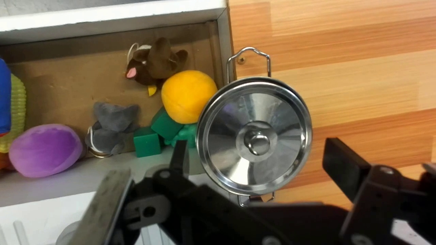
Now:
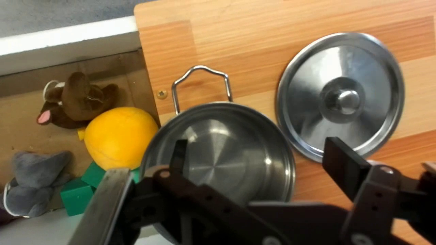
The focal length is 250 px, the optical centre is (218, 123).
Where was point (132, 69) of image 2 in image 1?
[198, 38]
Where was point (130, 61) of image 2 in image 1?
[197, 31]
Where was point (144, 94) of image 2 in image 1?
[205, 60]
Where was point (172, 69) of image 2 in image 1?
[252, 41]
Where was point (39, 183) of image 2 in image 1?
[119, 127]
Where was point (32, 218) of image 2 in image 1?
[107, 157]
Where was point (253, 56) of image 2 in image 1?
[315, 35]
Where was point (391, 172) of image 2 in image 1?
on the gripper
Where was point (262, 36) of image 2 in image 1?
[324, 20]
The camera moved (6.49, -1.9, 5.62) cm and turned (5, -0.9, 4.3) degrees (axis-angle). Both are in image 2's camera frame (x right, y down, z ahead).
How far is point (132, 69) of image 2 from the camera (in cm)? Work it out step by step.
Match in image 1: (198, 38)
Lens distortion: small
Without the rotation = (198, 38) rotated by (-5, 0.9, -4.3) degrees = (197, 63)
Shift in x = 197 - 132 = 65 px
Pixels from centre = 197 - 218 = -21 px
Depth = (focal length * move right - pixels from centre * move ahead) / shift = (250 * 6.49 - (-21) * 5.62) / 65 = (1622.5 - (-118.02)) / 65 = 1740.52 / 65 = 26.8 cm
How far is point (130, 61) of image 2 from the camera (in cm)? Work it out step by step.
Match in image 1: (197, 31)
Lens distortion: small
Without the rotation = (197, 31) rotated by (-5, 0.9, -4.3) degrees = (196, 57)
Shift in x = 196 - 130 = 66 px
Pixels from centre = 196 - 218 = -22 px
Depth = (focal length * move right - pixels from centre * move ahead) / shift = (250 * 6.49 - (-22) * 5.62) / 66 = (1622.5 - (-123.64)) / 66 = 1746.14 / 66 = 26.5 cm
